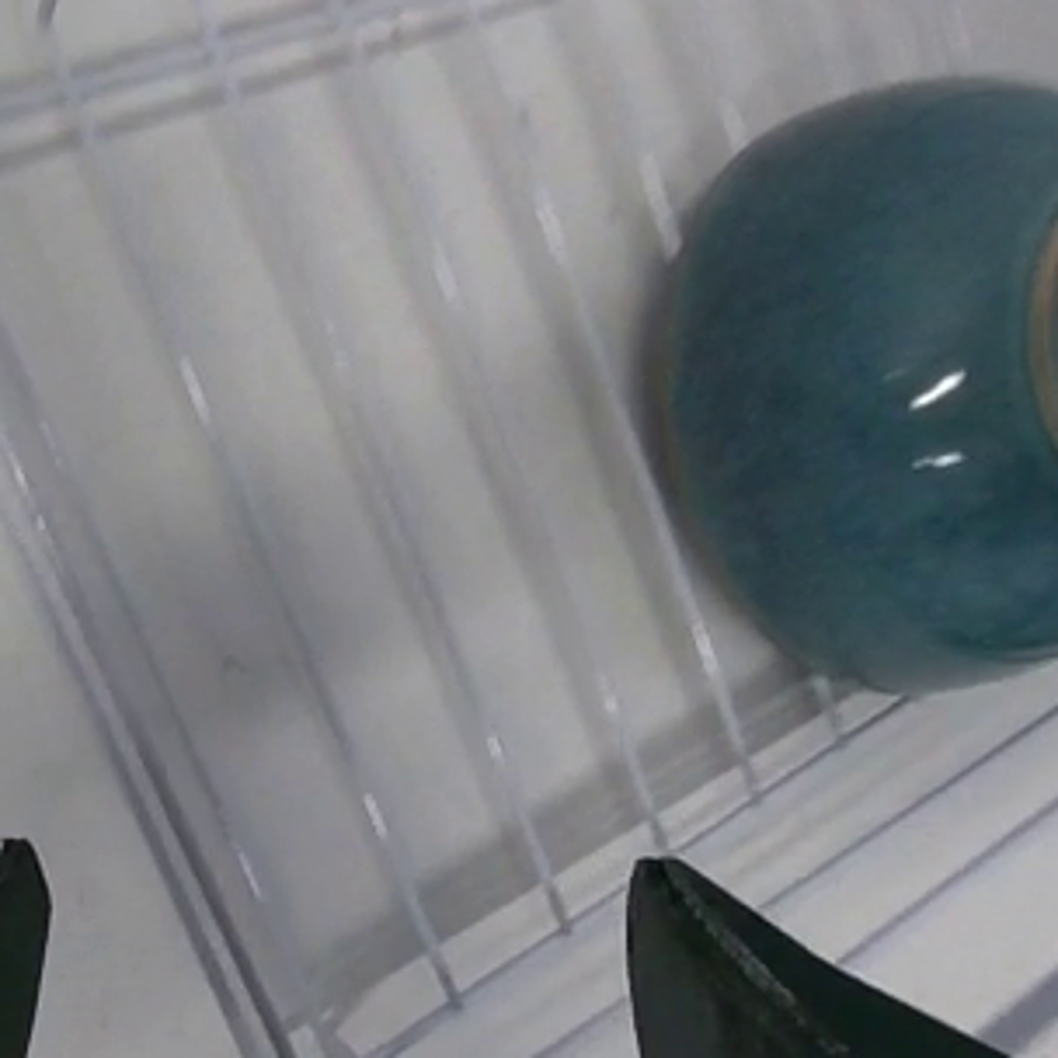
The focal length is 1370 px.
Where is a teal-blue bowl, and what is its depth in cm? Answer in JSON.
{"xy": [951, 363], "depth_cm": 26.1}
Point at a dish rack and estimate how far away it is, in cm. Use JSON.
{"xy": [276, 189], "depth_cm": 28.6}
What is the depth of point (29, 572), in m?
0.265
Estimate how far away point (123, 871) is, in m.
0.274
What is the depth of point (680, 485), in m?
0.310
